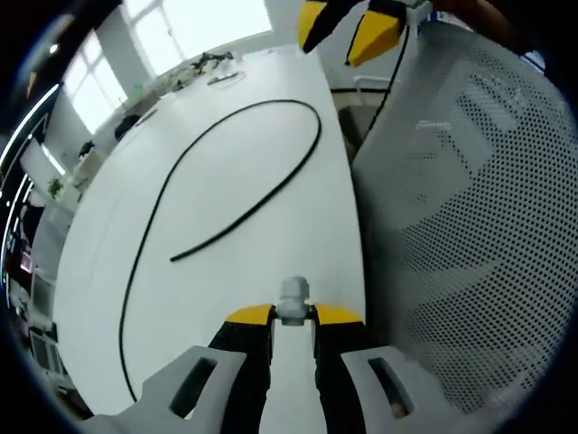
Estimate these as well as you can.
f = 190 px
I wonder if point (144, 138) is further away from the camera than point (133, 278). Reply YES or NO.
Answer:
YES.
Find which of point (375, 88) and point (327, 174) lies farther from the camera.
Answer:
Point (375, 88).
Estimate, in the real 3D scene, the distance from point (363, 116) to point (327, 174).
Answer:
Approx. 94.2 centimeters.
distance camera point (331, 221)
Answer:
Approx. 21.5 centimeters.
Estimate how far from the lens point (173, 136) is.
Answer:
Approx. 44.6 centimeters.
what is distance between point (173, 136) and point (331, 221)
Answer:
Approx. 52.0 centimeters.
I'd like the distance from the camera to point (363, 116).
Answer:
Approx. 93.6 centimeters.
